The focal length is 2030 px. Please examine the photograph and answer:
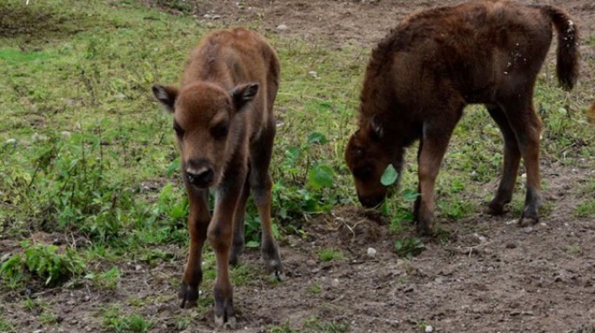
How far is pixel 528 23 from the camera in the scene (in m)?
15.8

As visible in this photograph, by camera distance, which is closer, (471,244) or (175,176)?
(471,244)

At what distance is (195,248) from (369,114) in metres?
3.62

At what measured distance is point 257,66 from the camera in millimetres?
14289

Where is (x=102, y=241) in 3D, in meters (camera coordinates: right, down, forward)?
(-1.44, 0.55, 14.98)

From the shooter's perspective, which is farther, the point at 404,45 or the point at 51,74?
the point at 51,74

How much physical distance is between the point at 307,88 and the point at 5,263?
9.95 m

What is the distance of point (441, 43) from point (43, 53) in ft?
36.4

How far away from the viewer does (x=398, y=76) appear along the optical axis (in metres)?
15.7

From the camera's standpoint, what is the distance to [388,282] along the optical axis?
13633mm

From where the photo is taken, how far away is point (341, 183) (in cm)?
1753

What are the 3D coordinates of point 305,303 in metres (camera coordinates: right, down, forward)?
(0.05, 0.88, 13.07)

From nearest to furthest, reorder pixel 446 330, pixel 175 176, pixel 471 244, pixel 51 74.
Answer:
pixel 446 330, pixel 471 244, pixel 175 176, pixel 51 74

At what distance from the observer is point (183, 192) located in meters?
16.5

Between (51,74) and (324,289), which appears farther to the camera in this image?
(51,74)

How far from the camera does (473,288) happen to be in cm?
1326

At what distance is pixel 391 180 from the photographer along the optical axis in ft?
51.9

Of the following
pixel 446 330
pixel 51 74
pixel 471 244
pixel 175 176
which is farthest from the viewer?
pixel 51 74

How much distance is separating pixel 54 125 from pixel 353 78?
481 centimetres

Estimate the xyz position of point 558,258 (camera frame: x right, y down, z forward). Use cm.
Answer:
(182, 64, 1414)

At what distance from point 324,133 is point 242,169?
24.4 feet

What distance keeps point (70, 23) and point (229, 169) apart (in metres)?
16.4

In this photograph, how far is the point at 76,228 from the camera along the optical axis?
50.2 ft
